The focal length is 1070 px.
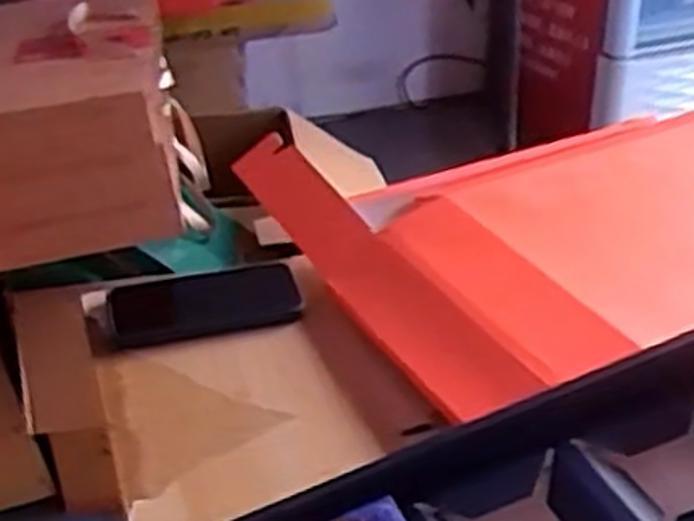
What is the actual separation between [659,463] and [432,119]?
2.297m

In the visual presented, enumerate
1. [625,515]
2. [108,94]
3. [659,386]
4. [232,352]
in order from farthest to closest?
[108,94] → [232,352] → [659,386] → [625,515]

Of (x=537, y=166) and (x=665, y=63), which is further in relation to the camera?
(x=665, y=63)

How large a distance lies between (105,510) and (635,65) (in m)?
1.497

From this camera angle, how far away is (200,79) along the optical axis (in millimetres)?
2237

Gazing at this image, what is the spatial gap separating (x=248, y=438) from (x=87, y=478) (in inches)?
37.67

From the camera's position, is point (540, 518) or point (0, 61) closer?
point (540, 518)

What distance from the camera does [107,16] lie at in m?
1.502

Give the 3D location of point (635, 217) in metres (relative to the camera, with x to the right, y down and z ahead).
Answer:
(0.234, -0.034, 0.879)

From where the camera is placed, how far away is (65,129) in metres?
1.242

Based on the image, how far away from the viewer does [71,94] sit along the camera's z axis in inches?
48.93

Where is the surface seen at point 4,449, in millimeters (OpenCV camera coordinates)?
(-514, 283, 1569)

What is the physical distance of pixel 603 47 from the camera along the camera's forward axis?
2.335 meters

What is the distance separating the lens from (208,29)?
2.147 metres

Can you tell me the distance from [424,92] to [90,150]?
5.677ft

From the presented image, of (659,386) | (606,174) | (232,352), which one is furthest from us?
(606,174)

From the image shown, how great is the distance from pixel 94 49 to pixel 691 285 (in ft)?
2.916

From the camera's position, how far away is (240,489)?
2.276ft

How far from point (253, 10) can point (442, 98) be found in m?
0.838

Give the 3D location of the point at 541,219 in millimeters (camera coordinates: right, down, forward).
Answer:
(159, -33, 882)

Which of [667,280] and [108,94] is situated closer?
[667,280]

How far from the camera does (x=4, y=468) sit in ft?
5.226

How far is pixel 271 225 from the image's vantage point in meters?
0.935
